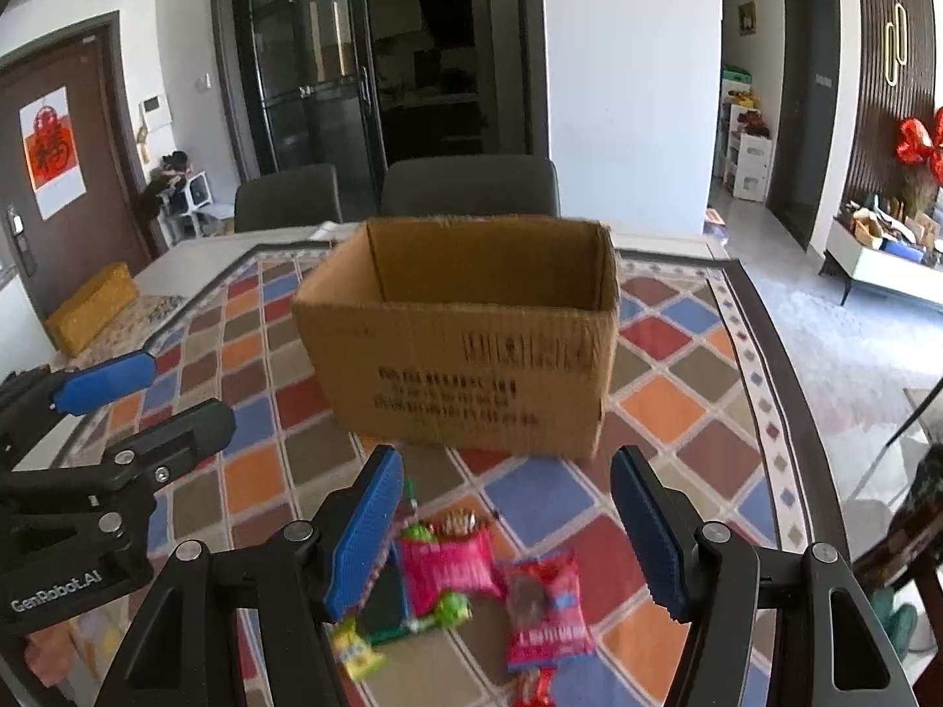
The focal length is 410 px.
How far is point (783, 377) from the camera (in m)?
0.370
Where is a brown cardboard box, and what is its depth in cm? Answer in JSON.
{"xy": [459, 333], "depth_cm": 24.9}
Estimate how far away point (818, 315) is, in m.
1.629
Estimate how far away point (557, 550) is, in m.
0.263
